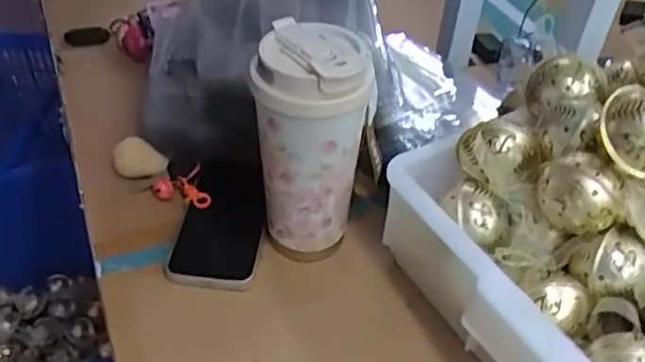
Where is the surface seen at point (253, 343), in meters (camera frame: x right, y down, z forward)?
(-0.052, 0.121, 0.472)

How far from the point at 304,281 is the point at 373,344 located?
7.7cm

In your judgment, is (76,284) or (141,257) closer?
(141,257)

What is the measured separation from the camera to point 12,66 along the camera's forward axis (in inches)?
58.86

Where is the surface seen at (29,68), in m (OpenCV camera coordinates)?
(-0.686, -0.264, 1.484)

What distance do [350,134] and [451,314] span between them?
15.2 cm

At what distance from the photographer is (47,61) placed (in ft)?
4.778

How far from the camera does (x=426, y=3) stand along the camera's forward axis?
1.016 m

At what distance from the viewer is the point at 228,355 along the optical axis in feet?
1.523

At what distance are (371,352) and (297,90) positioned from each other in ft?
0.682

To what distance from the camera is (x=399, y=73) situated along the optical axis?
0.578m

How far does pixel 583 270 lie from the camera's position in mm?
429

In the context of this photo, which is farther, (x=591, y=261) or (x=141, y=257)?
(x=141, y=257)

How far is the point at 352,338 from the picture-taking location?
1.605ft

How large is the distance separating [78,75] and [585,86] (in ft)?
1.754

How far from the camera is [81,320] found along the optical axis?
1182 millimetres

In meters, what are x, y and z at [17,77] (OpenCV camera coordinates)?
(-0.733, -0.248, 1.521)

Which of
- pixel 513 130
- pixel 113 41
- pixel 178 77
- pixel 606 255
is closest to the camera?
pixel 606 255

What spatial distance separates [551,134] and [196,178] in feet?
1.055

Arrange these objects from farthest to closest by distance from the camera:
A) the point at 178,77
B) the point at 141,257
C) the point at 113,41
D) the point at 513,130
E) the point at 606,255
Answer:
the point at 113,41 > the point at 178,77 > the point at 141,257 > the point at 513,130 > the point at 606,255

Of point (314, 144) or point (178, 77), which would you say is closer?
point (314, 144)

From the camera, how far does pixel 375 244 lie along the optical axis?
1.786ft

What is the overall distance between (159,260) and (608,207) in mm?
344
